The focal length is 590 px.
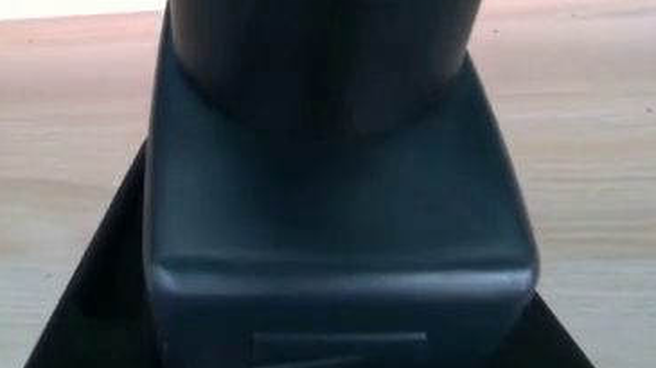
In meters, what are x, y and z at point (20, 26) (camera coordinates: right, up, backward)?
(-0.254, 0.131, -0.452)

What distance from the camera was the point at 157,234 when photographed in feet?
0.196

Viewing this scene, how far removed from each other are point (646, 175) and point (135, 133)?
28.2cm

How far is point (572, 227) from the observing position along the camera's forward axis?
0.977 ft

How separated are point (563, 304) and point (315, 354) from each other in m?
0.223

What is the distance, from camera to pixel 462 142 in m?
0.072

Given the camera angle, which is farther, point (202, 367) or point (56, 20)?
point (56, 20)

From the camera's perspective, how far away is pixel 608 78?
0.389 m

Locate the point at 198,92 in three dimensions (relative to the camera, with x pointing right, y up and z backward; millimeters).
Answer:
(-16, 11, -70)

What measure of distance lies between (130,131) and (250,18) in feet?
1.046

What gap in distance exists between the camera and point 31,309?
0.846 ft

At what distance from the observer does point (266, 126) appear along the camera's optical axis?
6.8 centimetres

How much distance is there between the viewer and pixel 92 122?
0.364 metres

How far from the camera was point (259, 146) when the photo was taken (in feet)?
0.221

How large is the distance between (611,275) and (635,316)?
0.021 m

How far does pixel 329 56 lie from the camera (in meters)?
0.062

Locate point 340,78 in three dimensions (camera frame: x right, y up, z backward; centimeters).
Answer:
(0.1, 1.1, -6.3)

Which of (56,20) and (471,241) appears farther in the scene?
(56,20)

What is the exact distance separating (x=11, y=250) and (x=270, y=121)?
0.888 feet

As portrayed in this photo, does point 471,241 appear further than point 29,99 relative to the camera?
No
